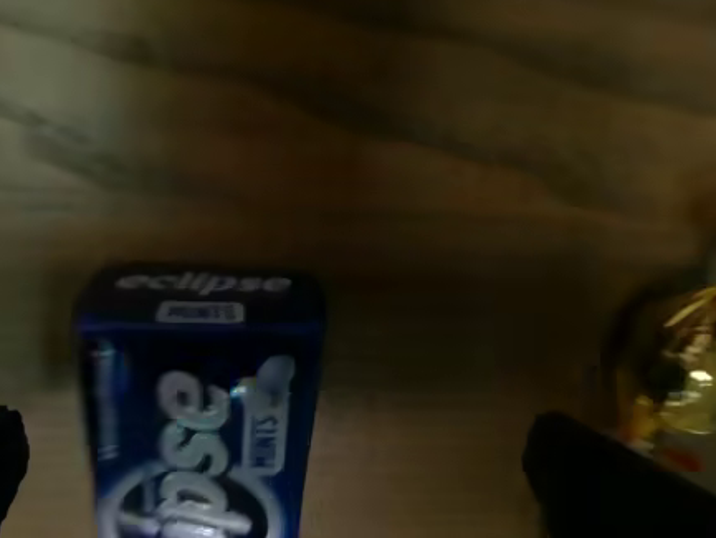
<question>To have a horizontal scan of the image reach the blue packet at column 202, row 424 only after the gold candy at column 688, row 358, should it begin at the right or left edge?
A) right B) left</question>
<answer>A</answer>
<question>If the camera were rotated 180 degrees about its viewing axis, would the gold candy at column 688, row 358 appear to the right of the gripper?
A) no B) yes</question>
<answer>A</answer>
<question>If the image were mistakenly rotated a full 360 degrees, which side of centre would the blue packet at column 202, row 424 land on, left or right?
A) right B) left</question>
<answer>B</answer>
